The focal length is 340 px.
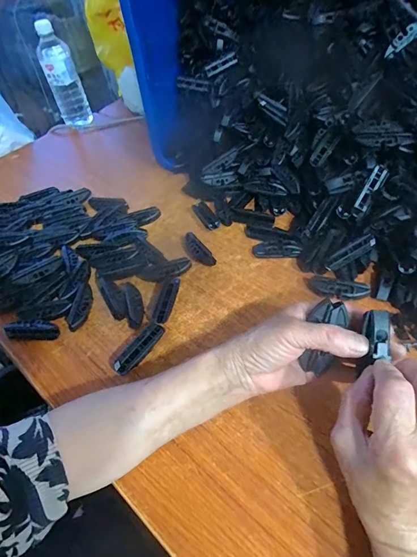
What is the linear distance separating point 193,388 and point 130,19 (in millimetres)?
554

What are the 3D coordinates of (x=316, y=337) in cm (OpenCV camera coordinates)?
(9.1, 5.0, 28.9)

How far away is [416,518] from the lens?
0.225 meters

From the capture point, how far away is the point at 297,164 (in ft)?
1.848

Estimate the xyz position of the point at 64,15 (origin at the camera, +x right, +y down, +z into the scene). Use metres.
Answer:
(-0.518, -0.949, 1.243)

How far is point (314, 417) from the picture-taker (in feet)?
1.129

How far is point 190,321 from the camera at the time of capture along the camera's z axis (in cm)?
43.7

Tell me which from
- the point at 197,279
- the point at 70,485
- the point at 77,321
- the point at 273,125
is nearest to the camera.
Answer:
the point at 70,485

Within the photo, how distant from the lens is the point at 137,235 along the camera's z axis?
53.2 centimetres

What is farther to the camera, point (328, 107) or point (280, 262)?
point (328, 107)

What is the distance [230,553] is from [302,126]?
1.898ft

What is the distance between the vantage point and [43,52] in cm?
76.3

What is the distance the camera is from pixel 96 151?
0.801 meters

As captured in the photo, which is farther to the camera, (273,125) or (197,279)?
(273,125)

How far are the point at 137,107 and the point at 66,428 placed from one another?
30.53 inches

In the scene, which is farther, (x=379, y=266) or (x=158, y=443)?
(x=379, y=266)

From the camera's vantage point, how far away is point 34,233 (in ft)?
1.799

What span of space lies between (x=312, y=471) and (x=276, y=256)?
273 millimetres

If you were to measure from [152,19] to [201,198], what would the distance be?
320 mm

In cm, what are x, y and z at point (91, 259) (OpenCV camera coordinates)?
(-17.3, -2.8, 50.9)

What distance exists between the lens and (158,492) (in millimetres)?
315

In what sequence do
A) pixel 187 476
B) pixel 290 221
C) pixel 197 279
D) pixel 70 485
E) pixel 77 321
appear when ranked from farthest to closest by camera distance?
pixel 290 221, pixel 197 279, pixel 77 321, pixel 187 476, pixel 70 485

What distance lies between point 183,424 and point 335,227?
0.335 meters
